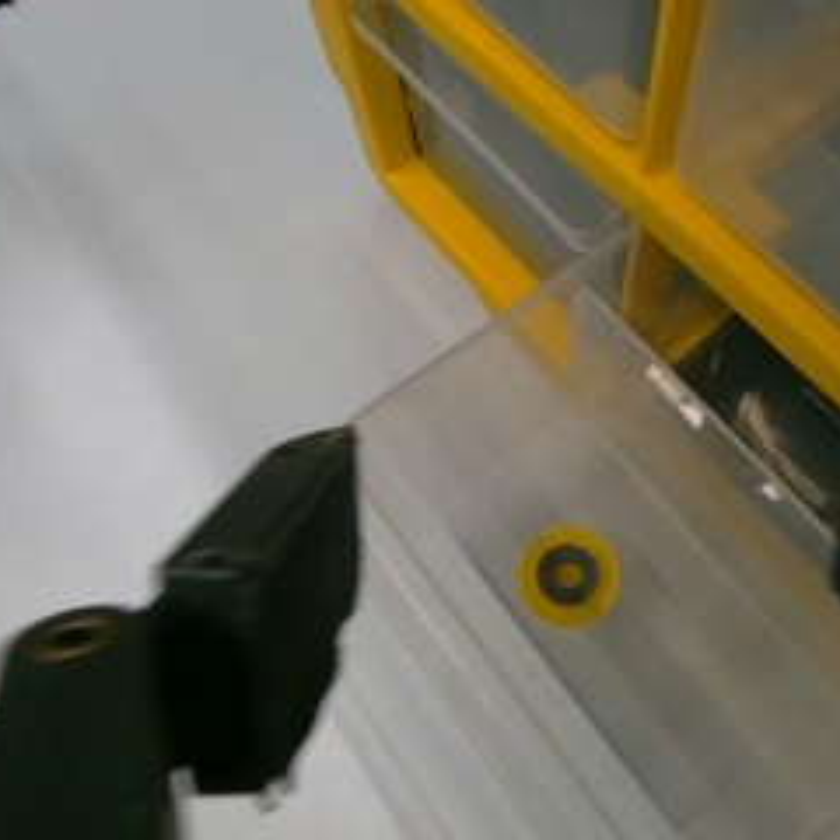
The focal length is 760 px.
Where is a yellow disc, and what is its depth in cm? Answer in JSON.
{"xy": [568, 565], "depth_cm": 23.0}
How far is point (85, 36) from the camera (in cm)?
37.1
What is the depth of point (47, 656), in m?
0.062
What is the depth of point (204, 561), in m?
0.068
